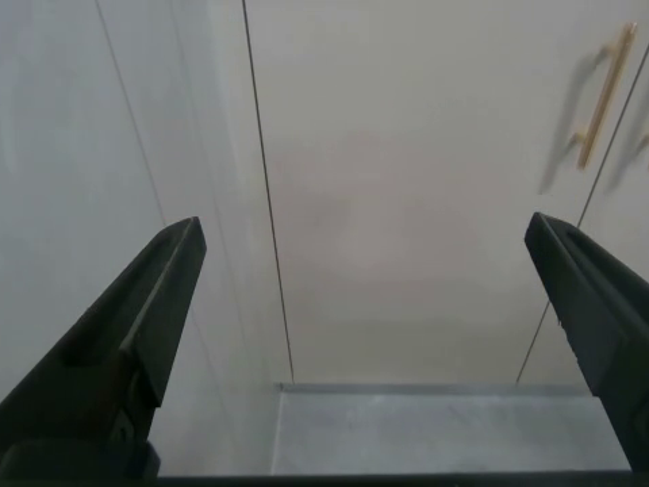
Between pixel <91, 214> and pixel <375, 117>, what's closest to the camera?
pixel <91, 214>
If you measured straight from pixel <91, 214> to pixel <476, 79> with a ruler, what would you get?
about 376 mm
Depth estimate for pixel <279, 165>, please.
about 501 mm
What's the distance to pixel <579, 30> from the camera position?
about 411 mm
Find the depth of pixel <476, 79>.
about 440 mm
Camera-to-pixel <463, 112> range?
about 462 mm
